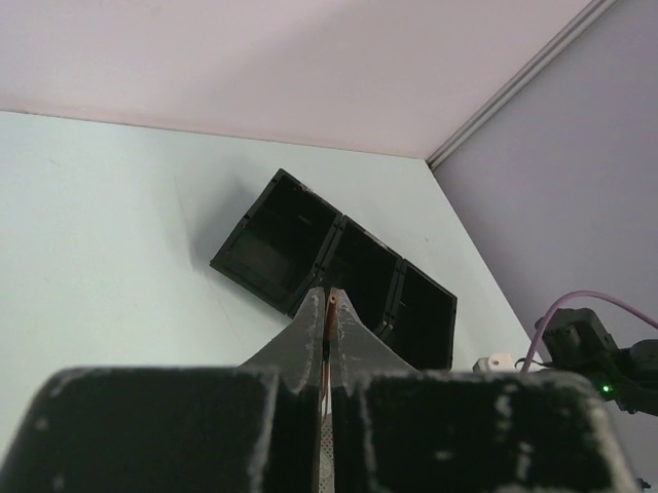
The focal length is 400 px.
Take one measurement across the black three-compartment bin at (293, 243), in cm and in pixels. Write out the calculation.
True size ≈ 36.2 cm
Edge pixels: (244, 216), (451, 361)
Apparent size = √((451 − 244)² + (361 − 216)²) = 253 px
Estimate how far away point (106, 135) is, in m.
0.56
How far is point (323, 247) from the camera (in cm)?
56.6
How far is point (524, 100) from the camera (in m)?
0.92
